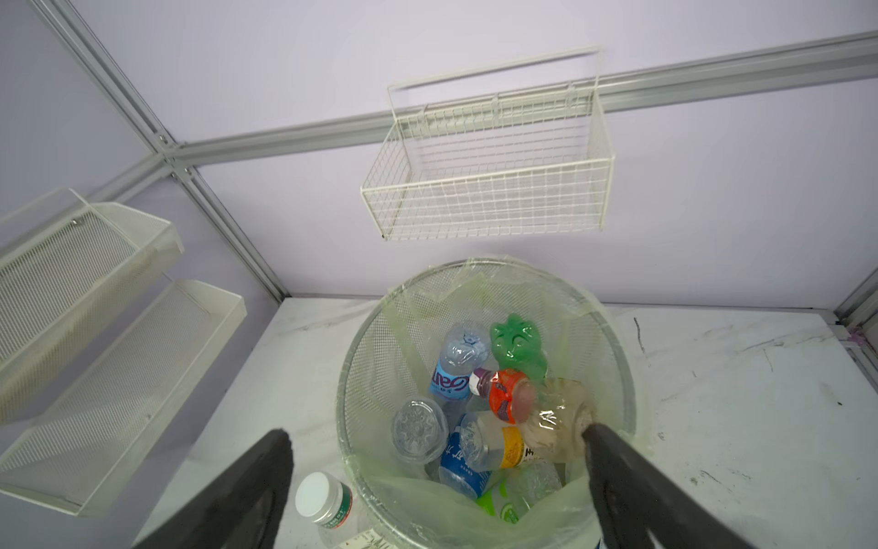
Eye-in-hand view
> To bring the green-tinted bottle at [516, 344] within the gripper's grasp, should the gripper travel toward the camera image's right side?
yes
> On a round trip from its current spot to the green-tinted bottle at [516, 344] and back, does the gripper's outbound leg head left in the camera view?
no
